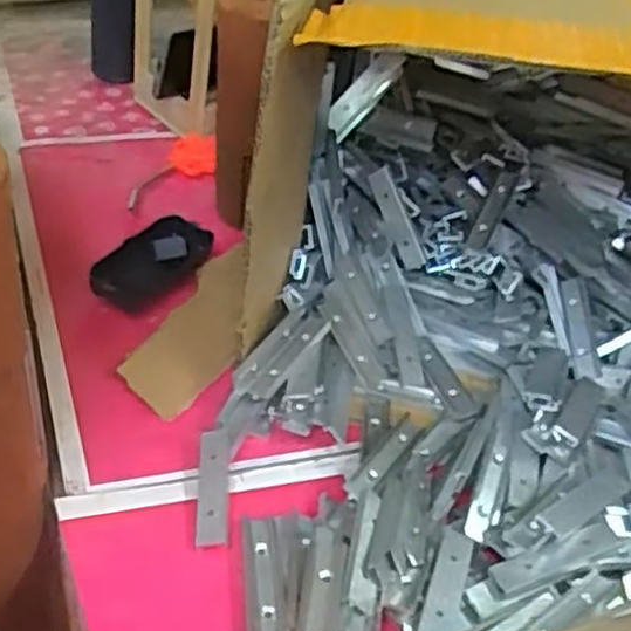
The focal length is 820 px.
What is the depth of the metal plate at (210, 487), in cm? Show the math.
Edge pixels: (214, 428), (210, 547)
Real span ~ 7.2 cm
Span in pixels = sqrt((214 - 210)**2 + (547 - 428)**2) = 119 px
Distance = focal length * real span / span in pixels = 820 * 7.2 / 119 = 49.6 cm
